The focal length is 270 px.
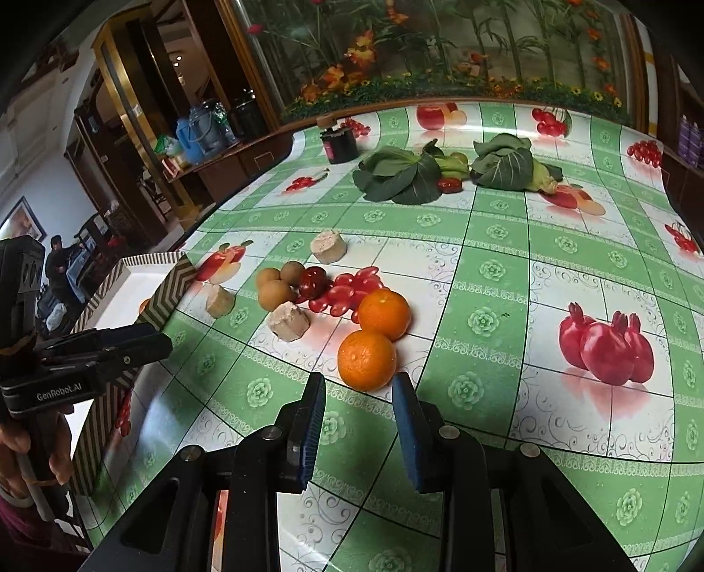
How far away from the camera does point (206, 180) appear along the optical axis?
1.377 meters

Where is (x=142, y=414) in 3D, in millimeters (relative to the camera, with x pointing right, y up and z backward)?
(-197, -95, -184)

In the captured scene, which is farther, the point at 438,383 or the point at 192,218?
the point at 192,218

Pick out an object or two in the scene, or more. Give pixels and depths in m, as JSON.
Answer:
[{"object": "small red tomato", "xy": [450, 185], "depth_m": 0.262}]

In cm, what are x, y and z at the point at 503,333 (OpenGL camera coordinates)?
(9.4, -1.3, -15.2)

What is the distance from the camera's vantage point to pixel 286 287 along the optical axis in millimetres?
208

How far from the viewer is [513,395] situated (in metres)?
0.127

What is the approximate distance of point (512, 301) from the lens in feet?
0.536

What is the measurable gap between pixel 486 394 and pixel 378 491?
0.078 meters

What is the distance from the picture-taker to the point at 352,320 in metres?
0.191

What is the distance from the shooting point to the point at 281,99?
3.498 ft

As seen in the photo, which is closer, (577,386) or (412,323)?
(577,386)

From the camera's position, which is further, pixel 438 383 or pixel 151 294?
pixel 151 294

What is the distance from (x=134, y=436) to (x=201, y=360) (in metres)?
0.107

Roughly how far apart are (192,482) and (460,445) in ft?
0.252

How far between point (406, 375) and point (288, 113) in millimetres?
1503

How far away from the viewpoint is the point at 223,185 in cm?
138.0

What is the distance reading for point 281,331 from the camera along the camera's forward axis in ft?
0.608
